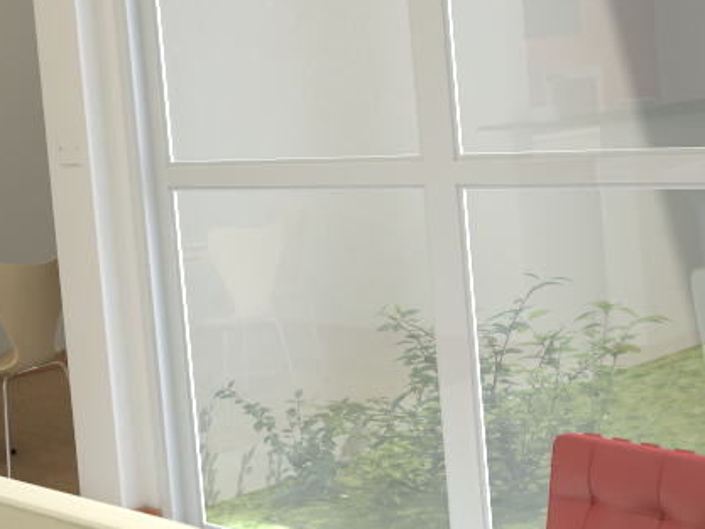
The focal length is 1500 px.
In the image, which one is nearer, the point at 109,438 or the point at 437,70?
the point at 437,70

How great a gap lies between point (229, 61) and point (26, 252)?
4.08 m

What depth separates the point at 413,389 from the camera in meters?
4.29

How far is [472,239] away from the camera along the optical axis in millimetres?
4033

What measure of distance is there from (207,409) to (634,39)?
6.97 ft

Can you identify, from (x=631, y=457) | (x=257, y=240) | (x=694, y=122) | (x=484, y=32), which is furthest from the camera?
(x=257, y=240)

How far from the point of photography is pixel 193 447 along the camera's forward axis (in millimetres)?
5088

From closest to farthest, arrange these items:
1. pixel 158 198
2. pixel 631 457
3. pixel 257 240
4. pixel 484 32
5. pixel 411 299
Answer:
pixel 631 457
pixel 484 32
pixel 411 299
pixel 257 240
pixel 158 198

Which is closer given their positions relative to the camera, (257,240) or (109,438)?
(257,240)

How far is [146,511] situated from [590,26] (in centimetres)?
249

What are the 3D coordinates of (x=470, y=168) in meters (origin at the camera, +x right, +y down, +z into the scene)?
(0.32, -0.26, 3.98)

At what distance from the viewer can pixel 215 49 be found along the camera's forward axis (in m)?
4.71

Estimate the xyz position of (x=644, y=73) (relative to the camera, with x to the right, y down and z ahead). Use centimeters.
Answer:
(70, -46, 355)

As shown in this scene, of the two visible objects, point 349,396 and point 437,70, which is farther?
point 349,396

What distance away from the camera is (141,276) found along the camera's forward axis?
506 cm

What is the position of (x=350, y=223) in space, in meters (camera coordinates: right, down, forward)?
(0.00, -0.12, 4.37)

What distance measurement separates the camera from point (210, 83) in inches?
187

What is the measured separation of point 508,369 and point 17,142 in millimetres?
5022

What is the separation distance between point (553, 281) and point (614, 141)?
0.42 meters

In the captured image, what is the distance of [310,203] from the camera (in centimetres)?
449

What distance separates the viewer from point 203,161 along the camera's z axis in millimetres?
4828

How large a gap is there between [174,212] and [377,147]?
1003 millimetres

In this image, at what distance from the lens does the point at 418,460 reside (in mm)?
4312
